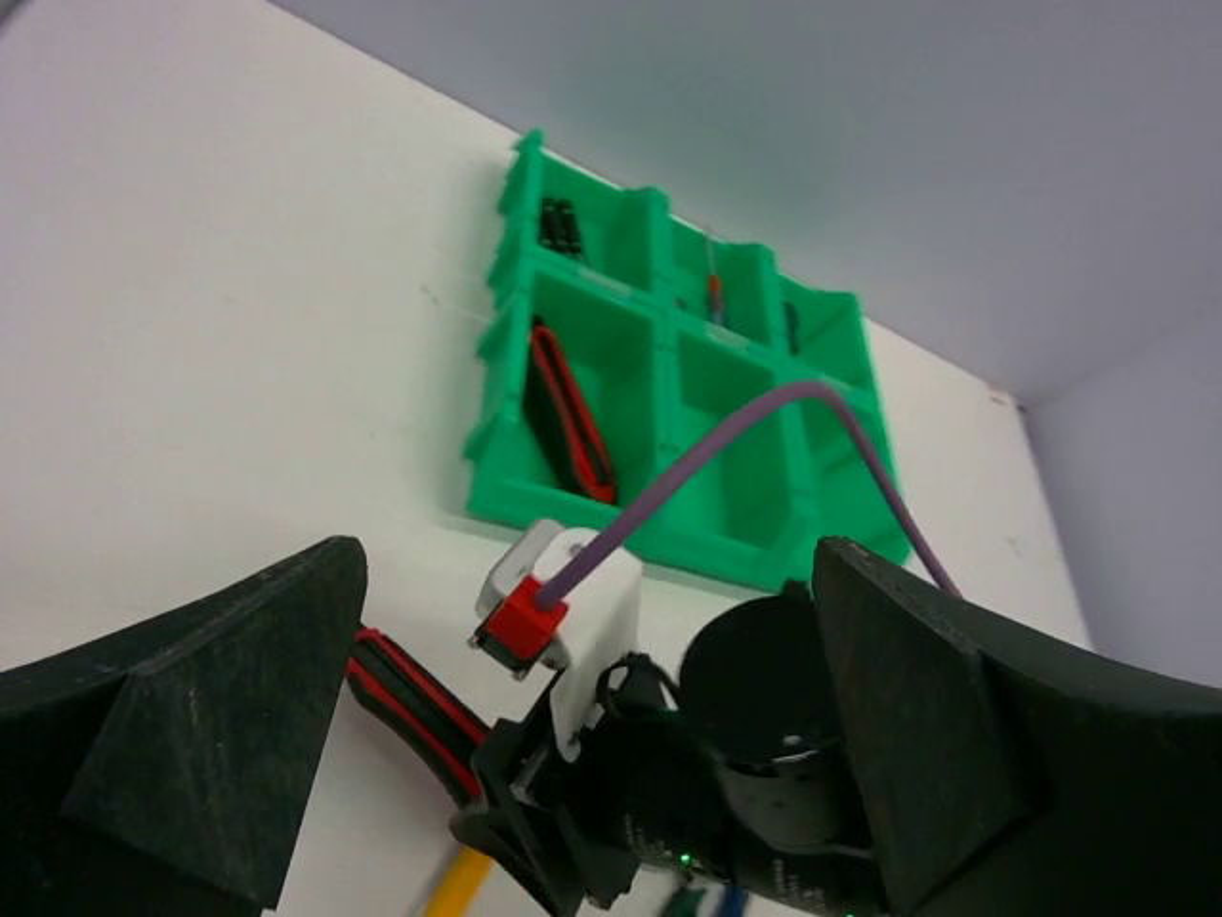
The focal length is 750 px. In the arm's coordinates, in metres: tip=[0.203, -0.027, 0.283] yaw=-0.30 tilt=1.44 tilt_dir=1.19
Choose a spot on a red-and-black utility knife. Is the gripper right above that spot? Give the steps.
Red-and-black utility knife: at (558, 411)
Going straight down, the gripper lands at: (304, 765)
Gap right in the image: about 0.116 m
Gap up in the image: about 0.236 m
Image right, in the arm's axes = (cos(yaw), sin(yaw)) = (cos(-0.30), sin(-0.30)) = (0.955, -0.296)
Image up, in the arm's axes = (-sin(yaw), cos(yaw)) = (0.296, 0.955)
Move = gap right * image right + gap up * image up = 0.116 * (0.955, -0.296) + 0.236 * (0.296, 0.955) = (0.181, 0.191) m
Target = tip + move = (0.203, -0.027) + (0.181, 0.191) = (0.384, 0.164) m
Distance to move = sqrt(0.181^2 + 0.191^2) = 0.263 m
Lined up (within 0.02 m)? 0.263 >= 0.02, so no
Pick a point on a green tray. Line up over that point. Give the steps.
Green tray: at (659, 373)
Going straight down, the gripper lands at: (304, 765)
Gap right in the image: about 0.177 m
Gap up in the image: about 0.268 m
Image right, in the arm's axes = (cos(yaw), sin(yaw)) = (cos(-0.30), sin(-0.30)) = (0.955, -0.296)
Image up, in the arm's axes = (-sin(yaw), cos(yaw)) = (0.296, 0.955)
Move = gap right * image right + gap up * image up = 0.177 * (0.955, -0.296) + 0.268 * (0.296, 0.955) = (0.248, 0.204) m
Target = tip + move = (0.203, -0.027) + (0.248, 0.204) = (0.451, 0.177) m
Distance to move = sqrt(0.248^2 + 0.204^2) = 0.321 m
Already lined up (within 0.02 m)? 0.321 >= 0.02, so no
